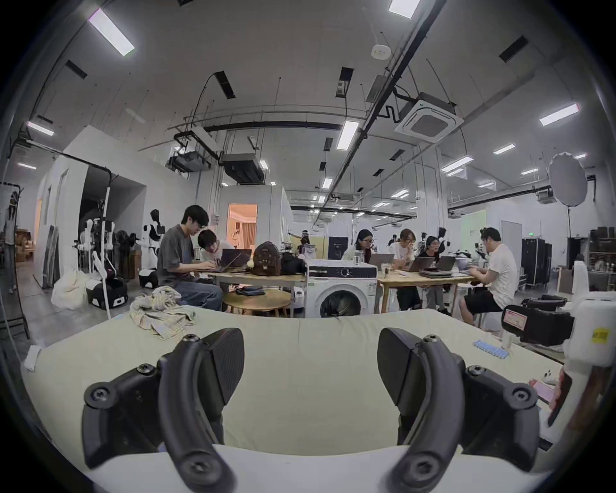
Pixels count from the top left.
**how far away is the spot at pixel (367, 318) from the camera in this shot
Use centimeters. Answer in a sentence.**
From the viewpoint of this photo, the spot at pixel (367, 318) is 106.3 centimeters away.

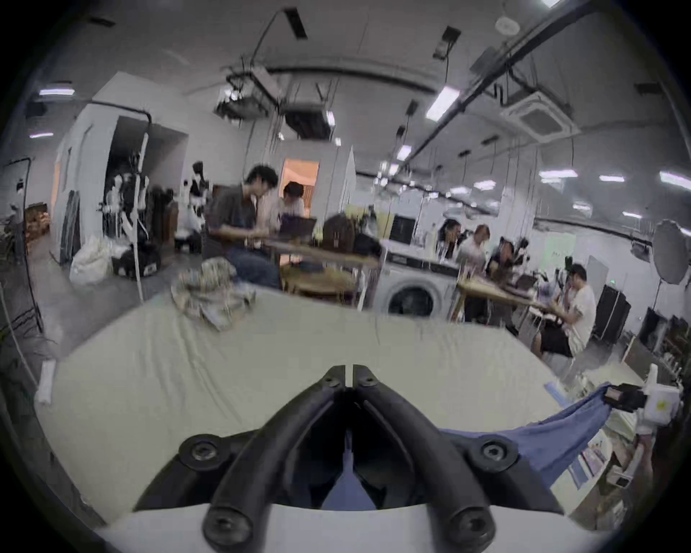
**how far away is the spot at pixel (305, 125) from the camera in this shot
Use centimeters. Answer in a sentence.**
From the viewpoint of this photo, the spot at pixel (305, 125) is 440.9 centimeters away.

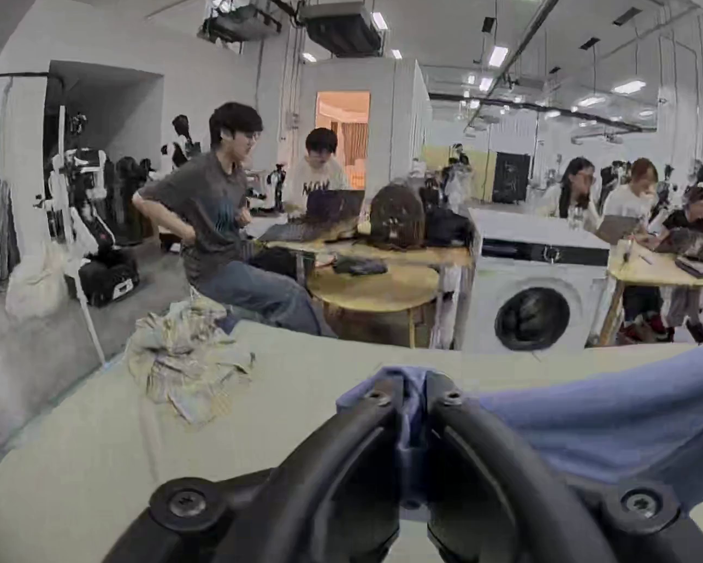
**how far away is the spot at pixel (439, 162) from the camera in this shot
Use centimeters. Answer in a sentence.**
From the viewpoint of this photo, the spot at pixel (439, 162) is 592.3 centimeters away.

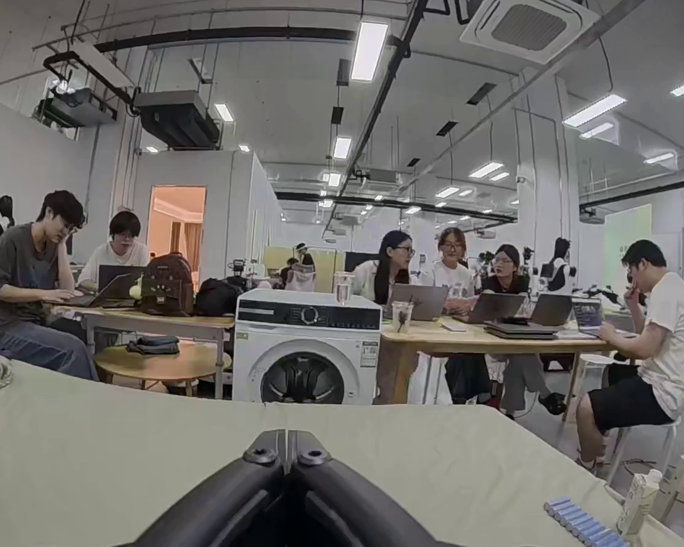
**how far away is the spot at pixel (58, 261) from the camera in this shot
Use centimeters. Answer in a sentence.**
From the viewpoint of this photo, the spot at pixel (58, 261) is 142.4 centimeters away.

